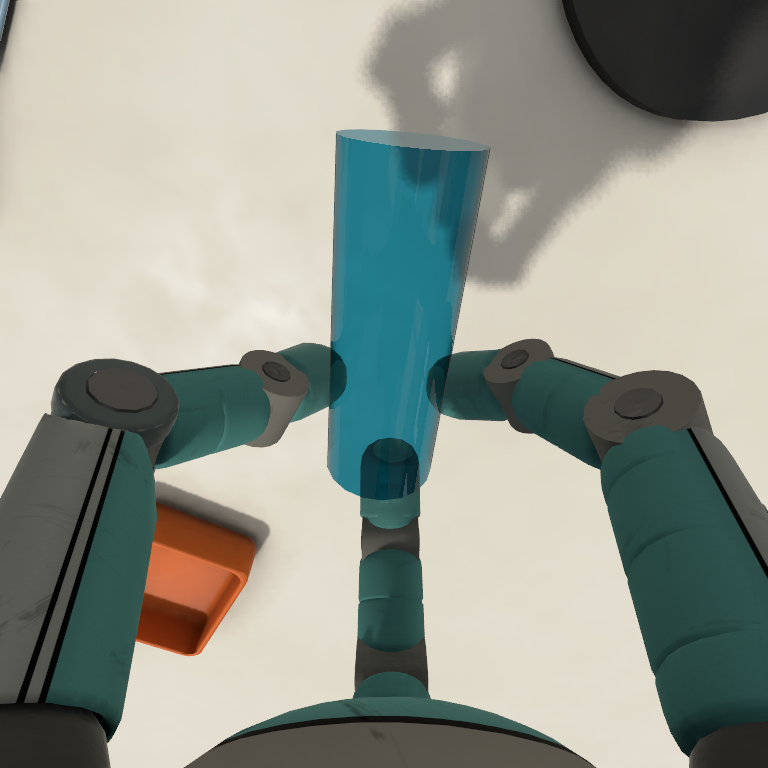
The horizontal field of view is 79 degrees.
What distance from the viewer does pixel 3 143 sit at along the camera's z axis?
0.755 feet

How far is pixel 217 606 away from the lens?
0.40 metres

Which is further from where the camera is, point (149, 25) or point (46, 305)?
point (46, 305)

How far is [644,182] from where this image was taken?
0.23m

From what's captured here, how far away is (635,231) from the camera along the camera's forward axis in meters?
0.25

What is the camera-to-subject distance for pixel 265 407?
0.12m

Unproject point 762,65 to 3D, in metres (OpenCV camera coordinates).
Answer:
(0.160, -0.134, 0.197)

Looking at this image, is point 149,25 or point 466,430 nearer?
point 149,25

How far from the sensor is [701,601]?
0.06 meters

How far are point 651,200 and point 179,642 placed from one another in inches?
18.57

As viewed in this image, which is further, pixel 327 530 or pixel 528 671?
pixel 528 671

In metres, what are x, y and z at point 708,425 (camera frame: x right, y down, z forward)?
(0.061, 0.008, 0.089)

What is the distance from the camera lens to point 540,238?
24.9cm

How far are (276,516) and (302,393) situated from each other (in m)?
0.26

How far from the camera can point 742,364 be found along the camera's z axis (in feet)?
0.94

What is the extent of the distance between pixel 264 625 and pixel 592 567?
295mm

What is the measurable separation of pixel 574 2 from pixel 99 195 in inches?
9.35

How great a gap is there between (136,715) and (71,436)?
616 mm

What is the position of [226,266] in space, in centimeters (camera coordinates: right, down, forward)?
(-8.8, -6.5, 26.0)

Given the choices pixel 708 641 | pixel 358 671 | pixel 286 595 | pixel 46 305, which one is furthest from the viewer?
pixel 286 595

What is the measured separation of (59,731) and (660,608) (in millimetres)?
76

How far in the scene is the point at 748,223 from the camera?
0.800ft

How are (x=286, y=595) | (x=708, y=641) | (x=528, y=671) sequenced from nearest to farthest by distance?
(x=708, y=641) < (x=286, y=595) < (x=528, y=671)
